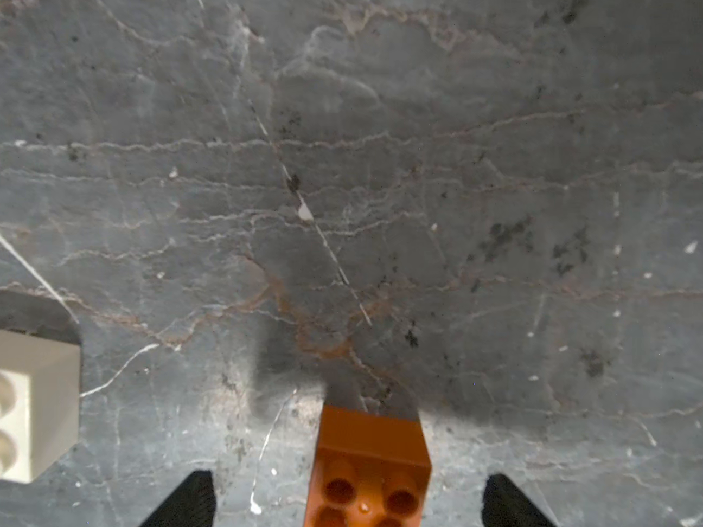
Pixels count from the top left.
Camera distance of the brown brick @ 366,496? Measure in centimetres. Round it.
10 centimetres
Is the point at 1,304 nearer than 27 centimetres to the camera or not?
yes
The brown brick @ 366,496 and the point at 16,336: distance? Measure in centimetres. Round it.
11 centimetres
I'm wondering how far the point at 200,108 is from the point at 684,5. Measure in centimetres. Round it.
12 centimetres
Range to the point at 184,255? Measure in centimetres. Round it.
11 centimetres
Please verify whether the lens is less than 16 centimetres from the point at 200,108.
yes
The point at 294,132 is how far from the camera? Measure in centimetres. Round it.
10 centimetres
